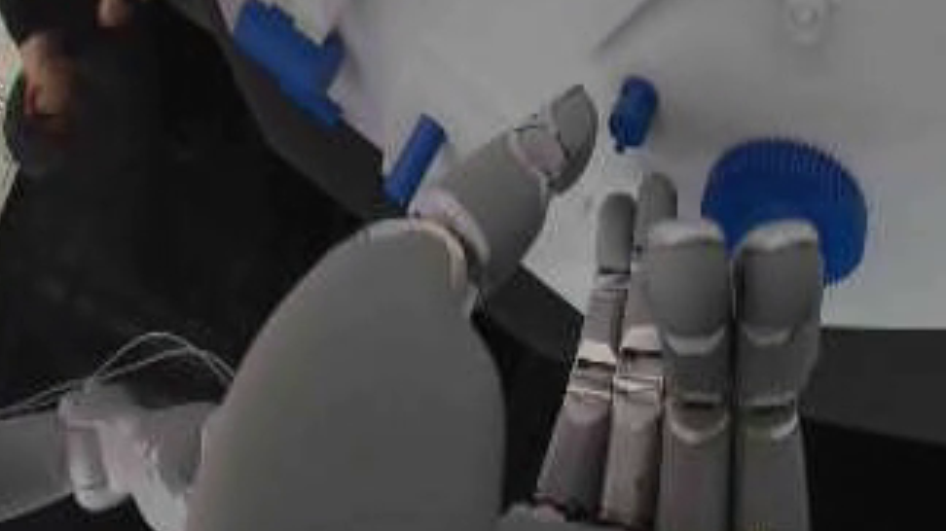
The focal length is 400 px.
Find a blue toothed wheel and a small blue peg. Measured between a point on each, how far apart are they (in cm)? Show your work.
Blue toothed wheel: at (792, 202), depth ≈ 10.6 cm
Small blue peg: at (632, 112), depth ≈ 12.0 cm
Offset across the image ≈ 5.5 cm
Depth offset = 12.0 - 10.6 = 1.4 cm
Total distance = sqrt(offset across the image^2 + depth offset^2) = sqrt(5.5^2 + 1.4^2) = 5.7 cm
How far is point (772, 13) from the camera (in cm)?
8.0
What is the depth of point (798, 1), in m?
0.06
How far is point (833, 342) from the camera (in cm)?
18.7
